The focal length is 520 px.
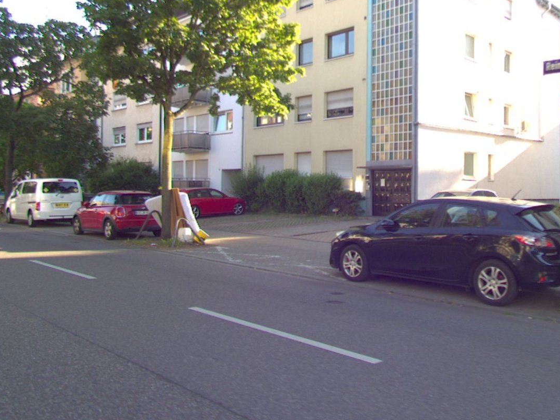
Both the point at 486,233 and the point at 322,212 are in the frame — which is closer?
the point at 486,233

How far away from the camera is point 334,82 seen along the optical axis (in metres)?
24.0

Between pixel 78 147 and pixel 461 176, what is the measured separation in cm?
1669

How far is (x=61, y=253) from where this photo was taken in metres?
12.8

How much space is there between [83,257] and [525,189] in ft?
76.4

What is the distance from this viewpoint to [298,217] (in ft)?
79.8

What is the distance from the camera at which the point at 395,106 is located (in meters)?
21.4

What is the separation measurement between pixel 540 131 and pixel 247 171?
1704 centimetres

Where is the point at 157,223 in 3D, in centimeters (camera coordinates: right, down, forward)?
(-356, 35, 1628)

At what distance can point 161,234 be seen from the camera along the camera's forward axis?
49.5 feet

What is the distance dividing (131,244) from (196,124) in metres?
19.6

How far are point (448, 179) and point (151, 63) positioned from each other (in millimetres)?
13156

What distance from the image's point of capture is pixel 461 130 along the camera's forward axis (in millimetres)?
22559

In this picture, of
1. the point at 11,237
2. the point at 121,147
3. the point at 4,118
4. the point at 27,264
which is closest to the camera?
the point at 27,264

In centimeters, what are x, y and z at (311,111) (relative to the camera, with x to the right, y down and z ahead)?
(157, -468, 2534)

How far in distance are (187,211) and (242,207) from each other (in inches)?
471

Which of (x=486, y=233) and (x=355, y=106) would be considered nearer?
(x=486, y=233)

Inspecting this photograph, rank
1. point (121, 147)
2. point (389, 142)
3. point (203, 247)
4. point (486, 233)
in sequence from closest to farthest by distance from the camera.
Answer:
point (486, 233), point (203, 247), point (389, 142), point (121, 147)

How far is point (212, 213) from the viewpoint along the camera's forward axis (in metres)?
25.4

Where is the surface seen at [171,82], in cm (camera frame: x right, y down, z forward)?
(-300, -351, 1512)

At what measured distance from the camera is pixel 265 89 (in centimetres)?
1500

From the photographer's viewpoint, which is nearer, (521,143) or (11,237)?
(11,237)

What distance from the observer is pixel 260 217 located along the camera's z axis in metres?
25.5
